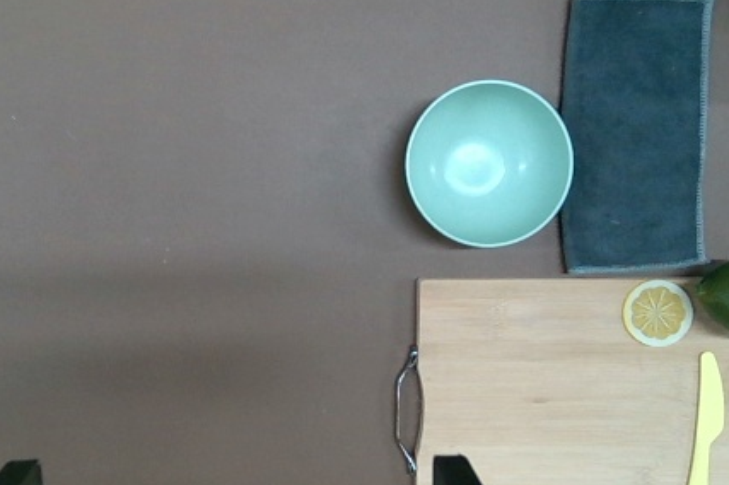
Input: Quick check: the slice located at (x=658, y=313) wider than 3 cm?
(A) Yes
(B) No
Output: A
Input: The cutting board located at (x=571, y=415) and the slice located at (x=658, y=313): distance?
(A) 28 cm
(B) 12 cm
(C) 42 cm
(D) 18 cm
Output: B
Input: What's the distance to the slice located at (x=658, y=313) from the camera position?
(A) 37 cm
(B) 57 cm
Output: B
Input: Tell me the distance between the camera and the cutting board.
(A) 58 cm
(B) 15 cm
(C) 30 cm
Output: A
